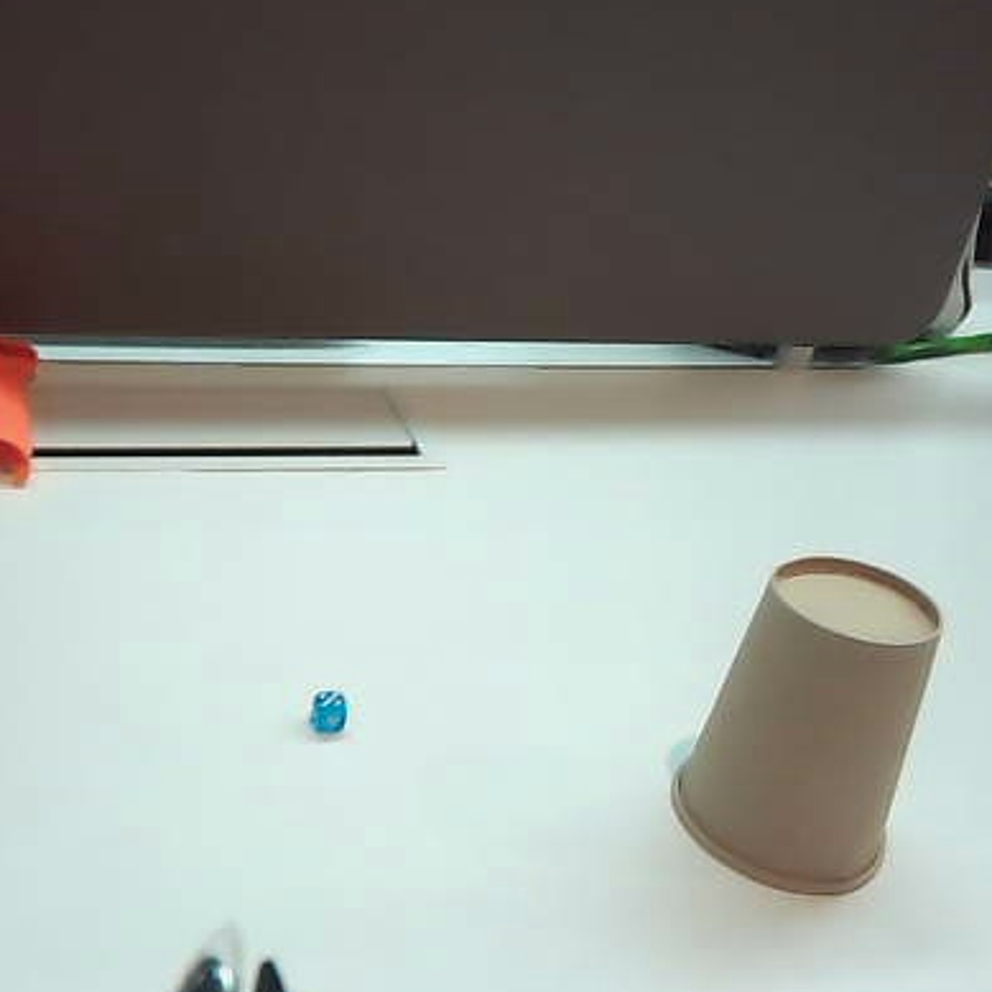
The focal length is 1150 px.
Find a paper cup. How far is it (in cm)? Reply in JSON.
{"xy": [814, 722], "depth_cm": 36.7}
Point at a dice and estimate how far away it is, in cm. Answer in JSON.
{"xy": [330, 712], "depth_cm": 43.4}
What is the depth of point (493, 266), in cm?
73.8
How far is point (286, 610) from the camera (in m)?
0.507
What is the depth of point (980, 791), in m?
0.443
